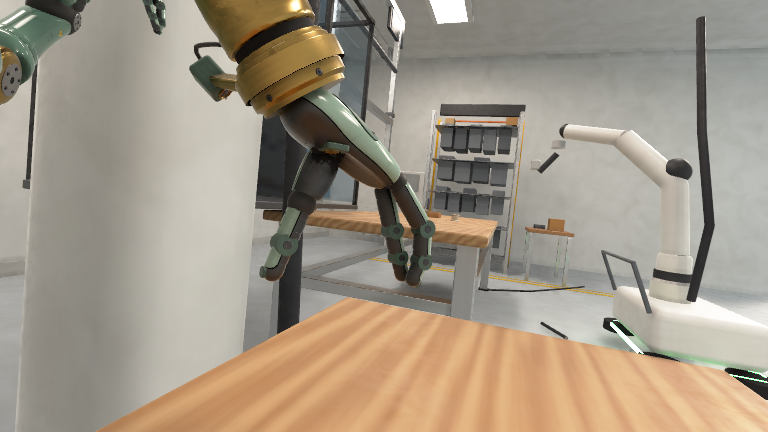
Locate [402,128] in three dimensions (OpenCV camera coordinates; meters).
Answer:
(0.418, -1.978, 8.102)

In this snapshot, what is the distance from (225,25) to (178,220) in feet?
2.49

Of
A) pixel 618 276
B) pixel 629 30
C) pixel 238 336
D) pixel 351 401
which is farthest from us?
pixel 618 276

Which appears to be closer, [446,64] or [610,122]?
[610,122]

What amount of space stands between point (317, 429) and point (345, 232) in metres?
8.26

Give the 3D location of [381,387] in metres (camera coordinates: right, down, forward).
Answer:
(-0.003, 0.207, 0.432)

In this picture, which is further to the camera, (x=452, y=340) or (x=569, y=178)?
(x=569, y=178)

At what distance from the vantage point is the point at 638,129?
6674 mm

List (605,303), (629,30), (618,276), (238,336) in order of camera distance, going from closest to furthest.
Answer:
1. (238,336)
2. (605,303)
3. (629,30)
4. (618,276)

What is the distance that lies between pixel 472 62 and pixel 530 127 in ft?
6.10

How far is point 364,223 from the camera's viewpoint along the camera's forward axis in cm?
156.0

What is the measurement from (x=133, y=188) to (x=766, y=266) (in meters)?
8.88

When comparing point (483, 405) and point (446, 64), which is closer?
point (483, 405)

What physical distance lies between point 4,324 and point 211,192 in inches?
90.05

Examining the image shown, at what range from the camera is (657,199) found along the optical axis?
6.59 m

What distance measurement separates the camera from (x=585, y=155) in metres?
6.95

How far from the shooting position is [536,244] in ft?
23.74

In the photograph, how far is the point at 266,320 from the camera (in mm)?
2611

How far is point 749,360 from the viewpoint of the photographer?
2033 millimetres

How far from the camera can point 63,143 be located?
79.6 centimetres

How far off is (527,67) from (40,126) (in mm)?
7945

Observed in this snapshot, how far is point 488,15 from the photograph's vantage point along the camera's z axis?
234.48 inches

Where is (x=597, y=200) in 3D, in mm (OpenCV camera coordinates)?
(4104, -298, 6891)
